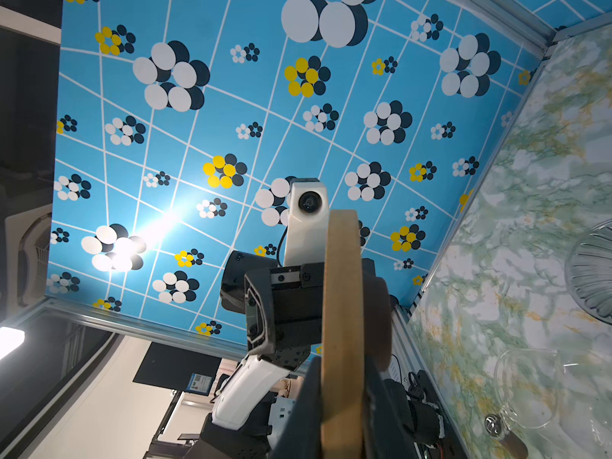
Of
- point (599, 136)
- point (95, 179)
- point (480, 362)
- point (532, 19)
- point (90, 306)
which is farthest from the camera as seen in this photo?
point (90, 306)

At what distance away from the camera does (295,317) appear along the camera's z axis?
0.244 metres

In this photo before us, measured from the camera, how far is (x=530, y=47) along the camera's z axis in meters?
0.529

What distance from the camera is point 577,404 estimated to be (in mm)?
289

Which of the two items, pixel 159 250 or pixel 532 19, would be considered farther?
pixel 159 250

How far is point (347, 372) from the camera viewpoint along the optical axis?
7.4 centimetres

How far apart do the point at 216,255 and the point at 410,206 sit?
54.3 cm

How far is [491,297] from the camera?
17.96 inches

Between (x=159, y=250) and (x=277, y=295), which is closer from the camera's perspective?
(x=277, y=295)

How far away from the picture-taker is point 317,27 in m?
0.542

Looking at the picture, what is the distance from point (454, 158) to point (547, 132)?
0.682ft

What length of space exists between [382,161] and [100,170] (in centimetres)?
67.1

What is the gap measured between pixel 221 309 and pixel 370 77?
0.712 meters

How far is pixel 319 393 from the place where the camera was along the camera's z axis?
0.074 meters

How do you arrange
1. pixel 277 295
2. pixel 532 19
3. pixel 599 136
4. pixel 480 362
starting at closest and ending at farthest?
pixel 277 295, pixel 599 136, pixel 480 362, pixel 532 19

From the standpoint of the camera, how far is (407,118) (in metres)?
0.599

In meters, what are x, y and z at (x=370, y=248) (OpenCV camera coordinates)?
(0.191, 0.052, 0.719)

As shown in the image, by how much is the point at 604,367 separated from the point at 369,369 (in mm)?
413

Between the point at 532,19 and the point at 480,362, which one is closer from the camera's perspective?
the point at 480,362

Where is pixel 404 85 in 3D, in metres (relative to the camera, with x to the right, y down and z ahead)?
(0.236, -0.320, 0.575)

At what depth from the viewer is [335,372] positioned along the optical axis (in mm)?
74

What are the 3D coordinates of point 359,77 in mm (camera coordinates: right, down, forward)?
(127, -330, 573)

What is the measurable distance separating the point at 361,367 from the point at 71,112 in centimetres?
79.4
